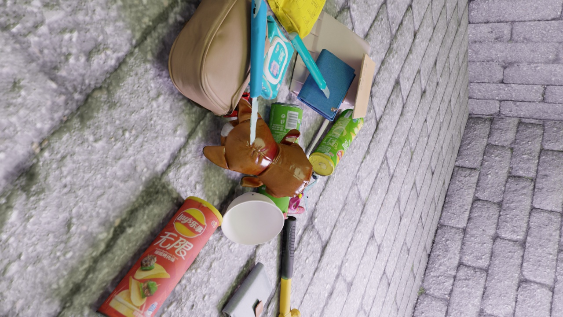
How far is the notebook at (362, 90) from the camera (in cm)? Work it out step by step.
Opposite edges: (368, 55), (356, 118)
Physical span across the line of sight ≈ 15.9 cm
Apparent span = √((368 - 356)² + (118 - 55)²) = 64 px
Focal length ≈ 400 px
Depth = focal length × physical span / apparent span = 400 × 15.9 / 64 = 99.4 cm
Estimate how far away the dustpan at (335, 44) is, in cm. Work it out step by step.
Opposite edges: (327, 13), (295, 95)
Physical span across the line of sight ≈ 22.2 cm
Apparent span = √((327 - 295)² + (95 - 13)²) = 88 px
Depth = focal length × physical span / apparent span = 400 × 22.2 / 88 = 100.9 cm
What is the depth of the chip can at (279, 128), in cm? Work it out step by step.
Opposite edges: (291, 104), (276, 205)
Physical span across the line of sight ≈ 21.2 cm
Apparent span = √((291 - 276)² + (205 - 104)²) = 102 px
Depth = focal length × physical span / apparent span = 400 × 21.2 / 102 = 83.1 cm
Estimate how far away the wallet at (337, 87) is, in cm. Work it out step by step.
Opposite edges: (341, 59), (313, 110)
Physical span across the line of sight ≈ 13.1 cm
Apparent span = √((341 - 313)² + (110 - 59)²) = 58 px
Depth = focal length × physical span / apparent span = 400 × 13.1 / 58 = 90.3 cm
